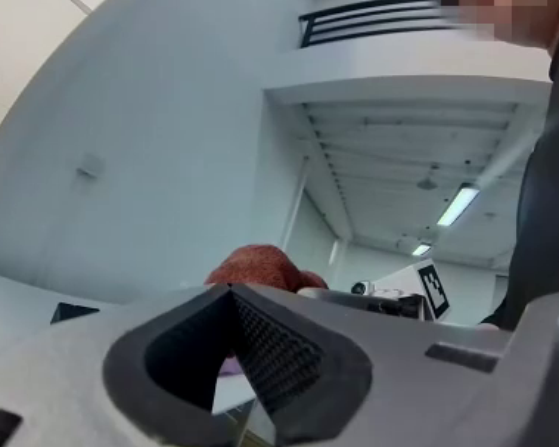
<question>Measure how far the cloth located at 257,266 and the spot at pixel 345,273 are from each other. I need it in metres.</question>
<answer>5.559 m</answer>
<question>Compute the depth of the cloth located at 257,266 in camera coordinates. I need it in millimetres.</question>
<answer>185 mm</answer>
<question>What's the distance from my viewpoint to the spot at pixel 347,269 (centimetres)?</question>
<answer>541.6 cm</answer>
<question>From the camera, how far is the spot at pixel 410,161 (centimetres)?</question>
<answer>226.3 cm</answer>
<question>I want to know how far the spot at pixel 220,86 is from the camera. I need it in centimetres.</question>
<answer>109.8 cm</answer>
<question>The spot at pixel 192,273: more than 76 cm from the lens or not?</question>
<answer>Yes</answer>
